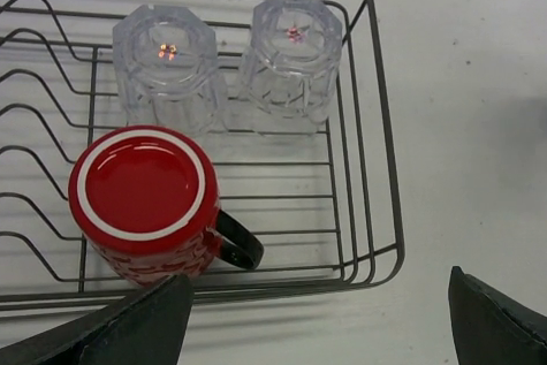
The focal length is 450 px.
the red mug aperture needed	75 mm
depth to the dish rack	393 mm
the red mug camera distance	252 mm
